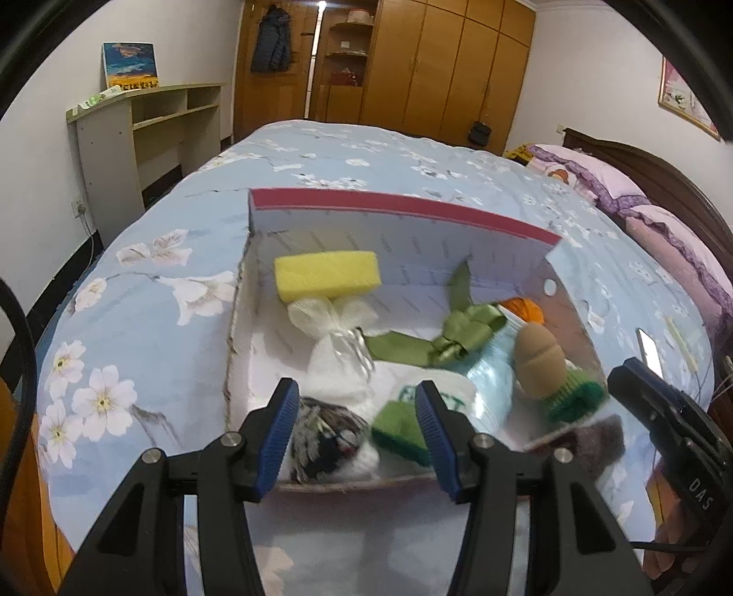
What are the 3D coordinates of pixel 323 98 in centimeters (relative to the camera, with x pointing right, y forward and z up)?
(-32.1, 227.7, 222.4)

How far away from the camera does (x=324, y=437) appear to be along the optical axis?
11.6 centimetres

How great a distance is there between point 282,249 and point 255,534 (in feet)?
0.643

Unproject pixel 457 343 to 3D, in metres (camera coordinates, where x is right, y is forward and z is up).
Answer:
(0.070, 0.181, -0.020)

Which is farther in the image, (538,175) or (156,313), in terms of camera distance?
(538,175)

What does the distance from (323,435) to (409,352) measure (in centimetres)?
10.7

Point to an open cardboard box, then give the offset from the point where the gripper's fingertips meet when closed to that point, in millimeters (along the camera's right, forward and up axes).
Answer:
[403, 206], offset (35, 57, 110)

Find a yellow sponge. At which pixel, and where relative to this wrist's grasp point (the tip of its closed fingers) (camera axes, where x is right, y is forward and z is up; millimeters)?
[327, 274], offset (-17, 48, 60)

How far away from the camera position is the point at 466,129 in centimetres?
230.3

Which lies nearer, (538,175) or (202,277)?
(202,277)

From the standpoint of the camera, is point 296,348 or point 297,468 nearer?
point 297,468

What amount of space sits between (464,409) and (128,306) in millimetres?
272

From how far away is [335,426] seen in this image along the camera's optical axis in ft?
0.394

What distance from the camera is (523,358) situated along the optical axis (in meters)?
0.171

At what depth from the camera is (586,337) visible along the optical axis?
0.191 meters

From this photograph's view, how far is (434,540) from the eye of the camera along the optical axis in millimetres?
127

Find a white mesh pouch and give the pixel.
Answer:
[338, 349]

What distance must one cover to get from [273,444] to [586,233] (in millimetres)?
963

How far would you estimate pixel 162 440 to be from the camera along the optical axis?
0.133m

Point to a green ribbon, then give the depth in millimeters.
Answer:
(454, 332), 194 millimeters

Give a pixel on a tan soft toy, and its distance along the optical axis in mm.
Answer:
[538,360], 162 mm

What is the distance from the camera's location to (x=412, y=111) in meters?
2.210
